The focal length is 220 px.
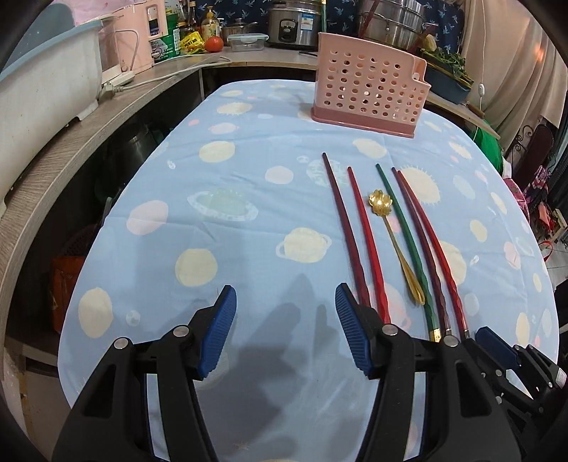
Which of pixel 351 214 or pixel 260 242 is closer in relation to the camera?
pixel 260 242

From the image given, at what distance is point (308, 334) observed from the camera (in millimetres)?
136

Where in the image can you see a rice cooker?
[294,23]

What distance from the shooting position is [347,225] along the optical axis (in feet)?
0.619

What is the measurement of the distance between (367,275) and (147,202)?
0.225 meters

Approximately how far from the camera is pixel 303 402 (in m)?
0.107

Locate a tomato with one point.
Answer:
(213, 43)

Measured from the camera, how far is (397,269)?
0.167 metres

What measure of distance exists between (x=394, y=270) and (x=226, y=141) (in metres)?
0.245

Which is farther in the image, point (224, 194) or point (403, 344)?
point (224, 194)

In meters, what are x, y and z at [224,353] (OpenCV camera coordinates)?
(-0.040, 0.081, 0.125)

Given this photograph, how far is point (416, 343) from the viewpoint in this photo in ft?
0.221

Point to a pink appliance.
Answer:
(138, 36)

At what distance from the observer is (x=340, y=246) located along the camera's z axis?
178 mm

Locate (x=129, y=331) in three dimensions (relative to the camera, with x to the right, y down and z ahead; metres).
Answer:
(-0.119, 0.077, 0.123)

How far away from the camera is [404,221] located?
19.5cm

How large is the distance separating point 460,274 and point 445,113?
69.9 cm

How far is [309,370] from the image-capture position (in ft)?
0.397

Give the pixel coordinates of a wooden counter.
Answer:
(71, 149)

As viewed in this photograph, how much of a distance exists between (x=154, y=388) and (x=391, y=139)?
0.411m

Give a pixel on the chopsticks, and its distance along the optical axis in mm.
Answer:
(369,248), 176 mm

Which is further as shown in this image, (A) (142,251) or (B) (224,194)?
(B) (224,194)
